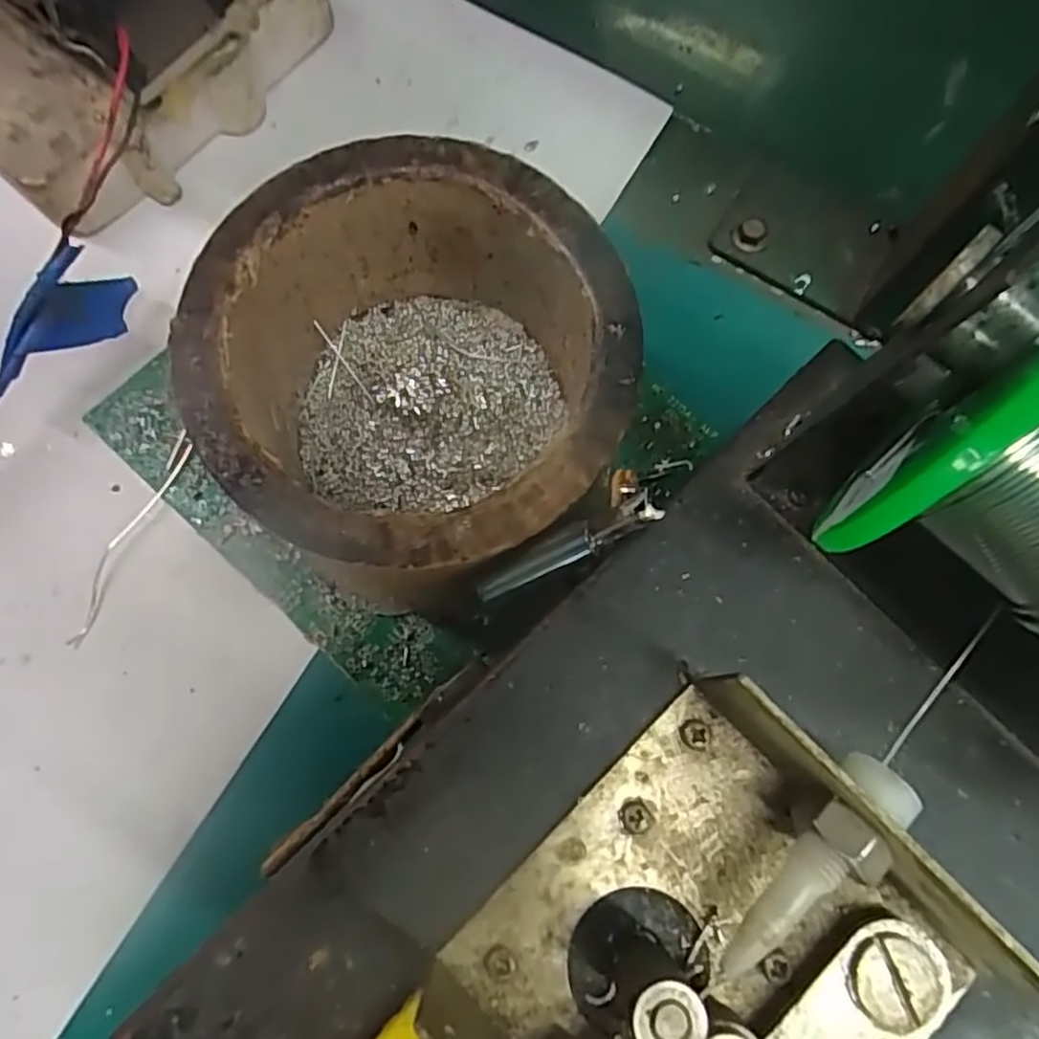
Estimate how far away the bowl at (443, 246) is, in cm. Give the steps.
Endpoints: (170, 352), (642, 352)
Actual size ≈ 11.5 cm
Apparent size = 642 - 170 = 472 px
Focal length ≈ 710 px
Distance = focal length × actual size / apparent size = 710 × 11.5 / 472 = 17.3 cm
